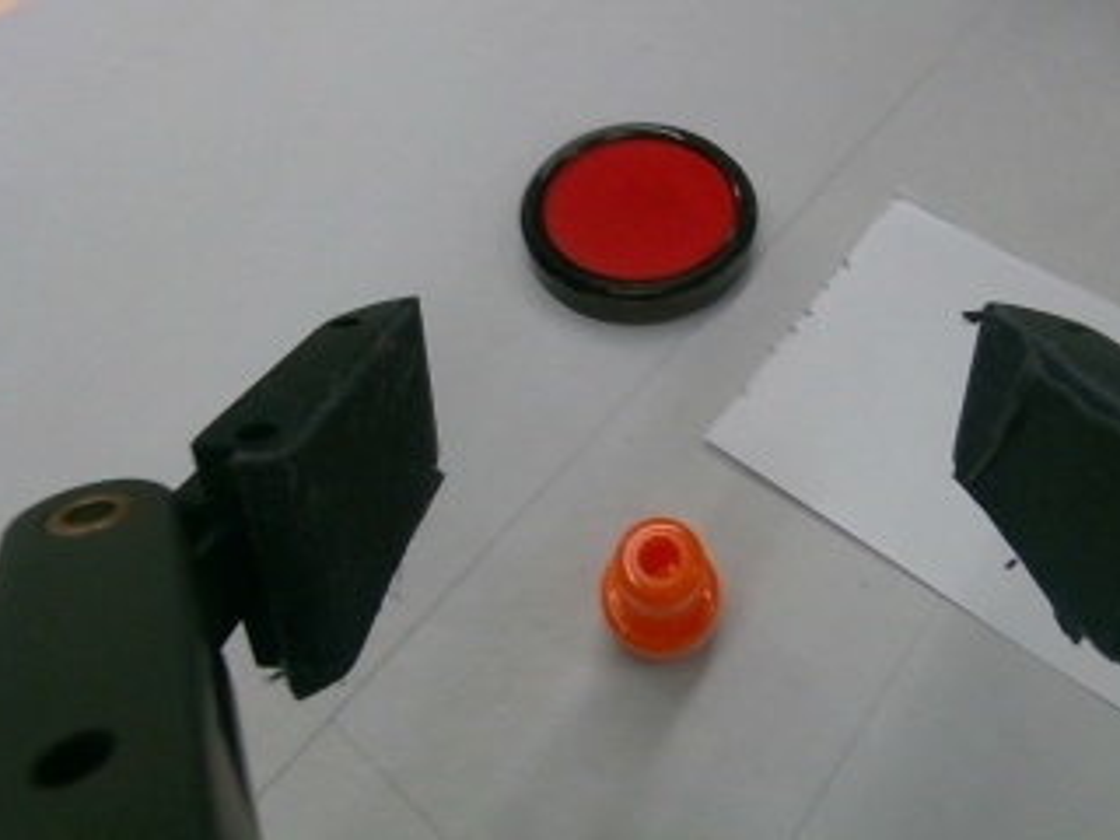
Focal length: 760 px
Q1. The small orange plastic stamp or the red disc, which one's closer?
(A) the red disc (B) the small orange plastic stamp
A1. (B)

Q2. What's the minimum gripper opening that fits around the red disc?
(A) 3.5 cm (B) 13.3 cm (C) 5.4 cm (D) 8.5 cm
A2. (C)

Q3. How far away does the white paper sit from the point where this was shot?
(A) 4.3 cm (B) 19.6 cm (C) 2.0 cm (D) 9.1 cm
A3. (B)

